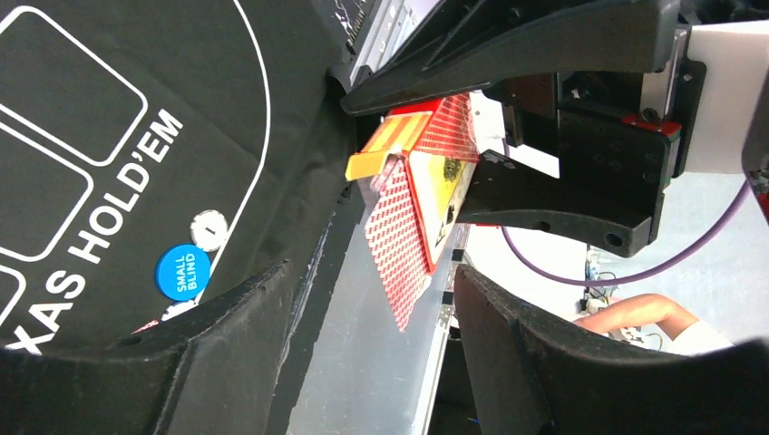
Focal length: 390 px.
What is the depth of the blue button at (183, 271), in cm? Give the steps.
True span ≈ 4.8 cm
Edges: (163, 292), (203, 252)
Span in pixels = √((203 - 163)² + (292 - 252)²) = 57 px
Depth = focal length · true span / span in pixels = 390 · 4.8 / 57 = 32.8 cm
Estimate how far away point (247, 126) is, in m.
0.409
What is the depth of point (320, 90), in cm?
50.6
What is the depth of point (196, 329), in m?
0.081
